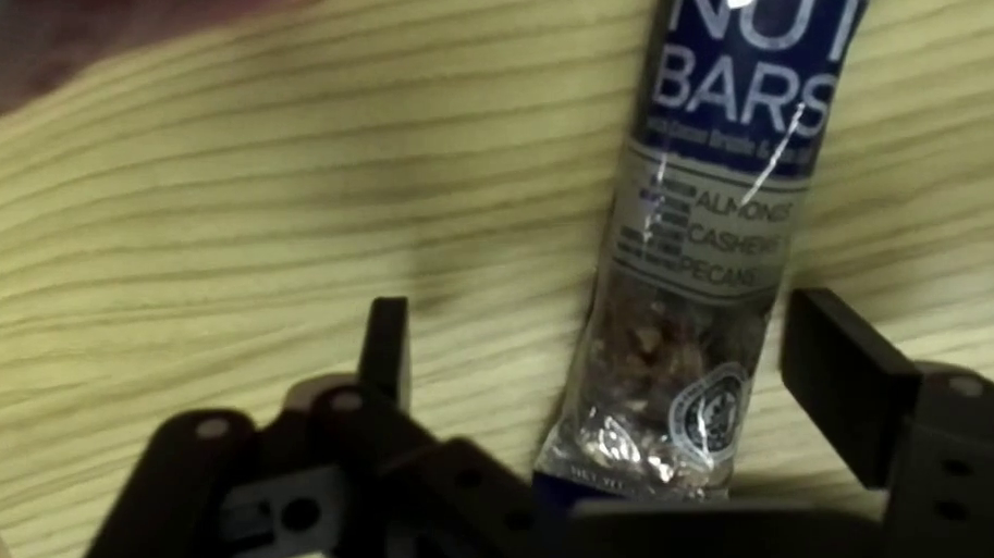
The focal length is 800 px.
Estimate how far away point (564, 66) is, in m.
0.16
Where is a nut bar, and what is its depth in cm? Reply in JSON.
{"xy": [695, 218], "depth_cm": 14.2}
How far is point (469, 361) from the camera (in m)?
0.18
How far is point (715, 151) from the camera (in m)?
0.14
